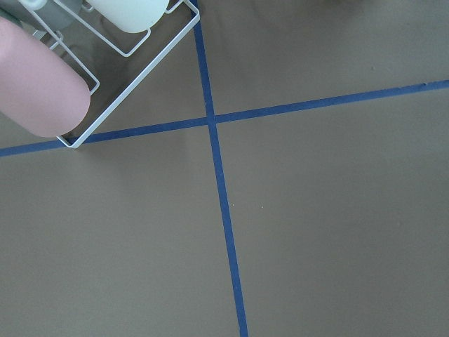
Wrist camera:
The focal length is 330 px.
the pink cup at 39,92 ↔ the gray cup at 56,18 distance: 3 in.
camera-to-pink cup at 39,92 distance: 11 in.
